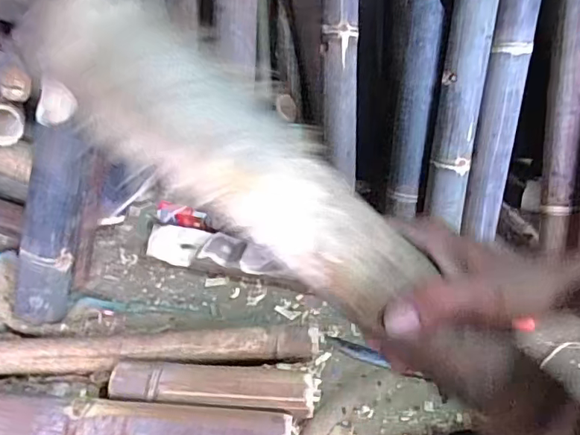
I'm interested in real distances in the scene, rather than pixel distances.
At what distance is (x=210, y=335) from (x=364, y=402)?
0.23 meters

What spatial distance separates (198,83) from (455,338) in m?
0.21

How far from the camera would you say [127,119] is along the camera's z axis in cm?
30.1

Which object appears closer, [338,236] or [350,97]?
[338,236]

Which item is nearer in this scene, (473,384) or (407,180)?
(473,384)

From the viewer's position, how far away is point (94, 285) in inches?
34.75

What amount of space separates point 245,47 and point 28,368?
0.63 meters

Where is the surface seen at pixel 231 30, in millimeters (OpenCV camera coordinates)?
(-99, -321, 931)

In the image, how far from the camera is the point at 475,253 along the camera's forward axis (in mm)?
332

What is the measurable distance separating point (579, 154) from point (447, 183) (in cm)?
20.4

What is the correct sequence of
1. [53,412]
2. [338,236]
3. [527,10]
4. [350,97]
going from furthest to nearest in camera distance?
[350,97] → [527,10] → [53,412] → [338,236]

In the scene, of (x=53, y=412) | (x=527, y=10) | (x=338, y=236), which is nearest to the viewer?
(x=338, y=236)

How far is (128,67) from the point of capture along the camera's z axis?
0.28 metres

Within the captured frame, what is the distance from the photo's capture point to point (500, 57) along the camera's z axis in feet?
2.56

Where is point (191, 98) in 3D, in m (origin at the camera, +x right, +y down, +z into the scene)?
(-0.052, -0.063, 0.286)

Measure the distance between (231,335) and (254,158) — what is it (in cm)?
47.6

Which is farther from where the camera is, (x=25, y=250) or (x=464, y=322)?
(x=25, y=250)

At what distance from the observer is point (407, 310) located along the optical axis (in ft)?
1.00

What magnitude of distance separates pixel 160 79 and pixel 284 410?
18.70 inches

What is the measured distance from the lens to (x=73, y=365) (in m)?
0.72

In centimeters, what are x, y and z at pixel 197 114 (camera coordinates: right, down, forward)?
(-4.9, -5.5, 28.8)

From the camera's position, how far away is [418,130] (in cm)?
85.4

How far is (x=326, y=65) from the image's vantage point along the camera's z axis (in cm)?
88.0
